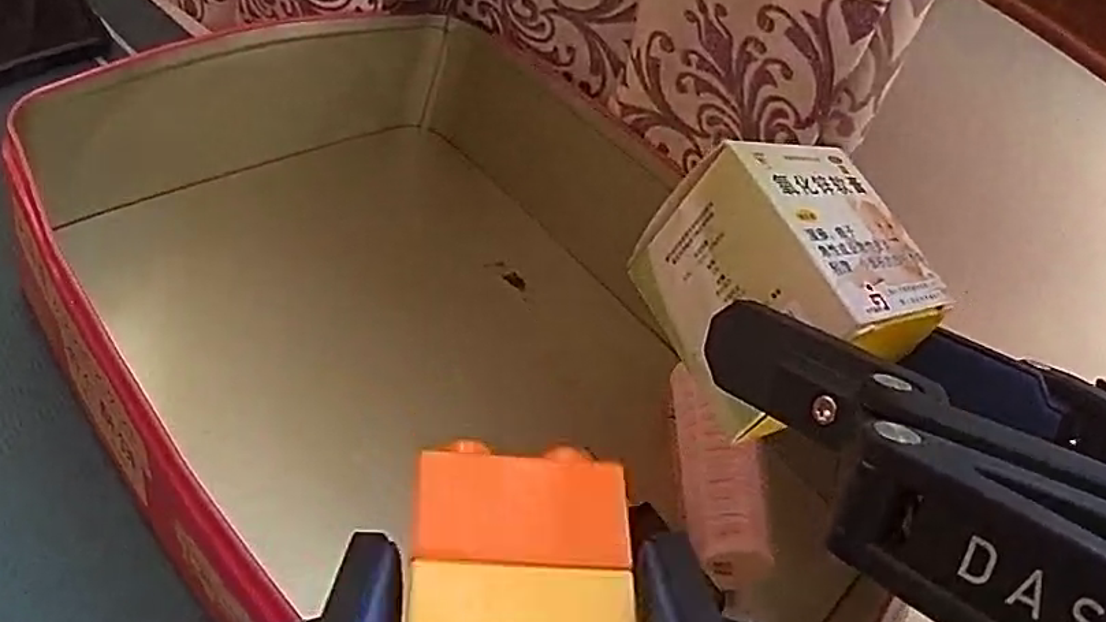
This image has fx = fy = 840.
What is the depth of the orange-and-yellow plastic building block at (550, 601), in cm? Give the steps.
Real size ≈ 2.8 cm
Opposite edges: (406, 596), (634, 605)
Size in the image = sqrt((634 - 406)^2 + (605 - 596)^2) = 228 px
Distance from the camera = focal length * real size / size in the image = 840 * 2.8 / 228 = 10.3 cm
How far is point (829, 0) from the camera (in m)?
0.19
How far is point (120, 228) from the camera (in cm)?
25.3
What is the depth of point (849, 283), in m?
0.15
